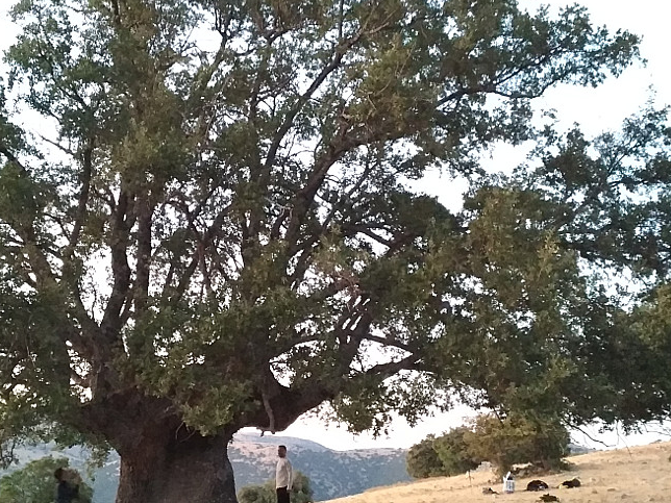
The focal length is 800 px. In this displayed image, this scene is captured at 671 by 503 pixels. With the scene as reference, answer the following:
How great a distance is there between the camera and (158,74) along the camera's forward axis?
13194 millimetres

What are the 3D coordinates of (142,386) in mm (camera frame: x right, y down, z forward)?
(-2969, 2081, 12099)

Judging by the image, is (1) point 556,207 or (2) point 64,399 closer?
(2) point 64,399

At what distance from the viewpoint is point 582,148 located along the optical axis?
1488cm

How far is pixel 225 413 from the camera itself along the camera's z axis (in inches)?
422

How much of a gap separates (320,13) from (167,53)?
2.81 metres

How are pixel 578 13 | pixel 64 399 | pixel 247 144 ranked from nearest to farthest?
pixel 64 399, pixel 247 144, pixel 578 13

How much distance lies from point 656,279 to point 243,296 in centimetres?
780

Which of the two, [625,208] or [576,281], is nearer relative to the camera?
[576,281]

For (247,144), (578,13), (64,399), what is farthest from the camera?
(578,13)

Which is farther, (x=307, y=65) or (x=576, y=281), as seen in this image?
(x=307, y=65)

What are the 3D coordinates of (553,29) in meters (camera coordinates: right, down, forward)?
(3.97, -4.04, 14.95)

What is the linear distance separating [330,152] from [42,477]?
16.7 meters

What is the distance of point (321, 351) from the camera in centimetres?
1163

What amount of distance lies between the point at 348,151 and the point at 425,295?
4.15 meters

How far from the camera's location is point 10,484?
24.2 metres

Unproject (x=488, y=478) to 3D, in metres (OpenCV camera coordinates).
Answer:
(6.65, 9.93, 35.17)

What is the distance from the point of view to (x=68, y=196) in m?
13.4

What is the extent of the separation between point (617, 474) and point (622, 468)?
2.42 m

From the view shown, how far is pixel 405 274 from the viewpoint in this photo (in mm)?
11370

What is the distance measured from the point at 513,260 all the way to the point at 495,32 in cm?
521

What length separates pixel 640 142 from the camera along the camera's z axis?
594 inches

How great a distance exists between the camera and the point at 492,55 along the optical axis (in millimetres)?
14331
